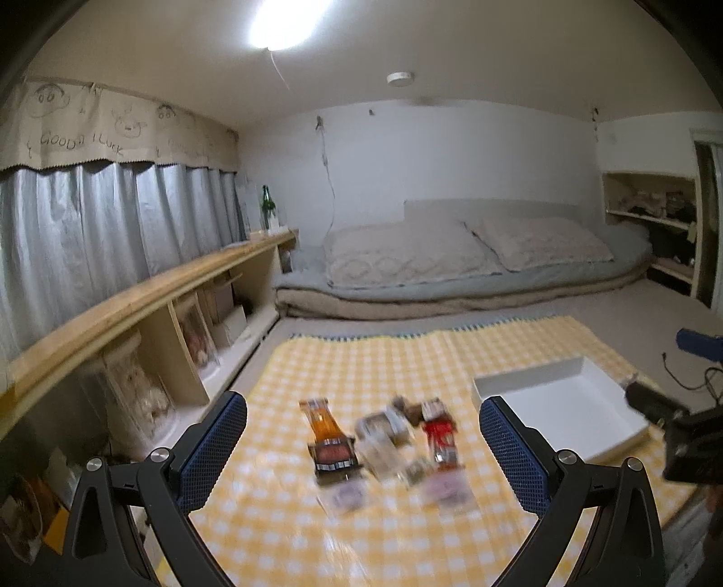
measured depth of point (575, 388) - 0.489 metres.
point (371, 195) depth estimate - 1.309 metres.
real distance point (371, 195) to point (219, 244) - 0.753 metres.
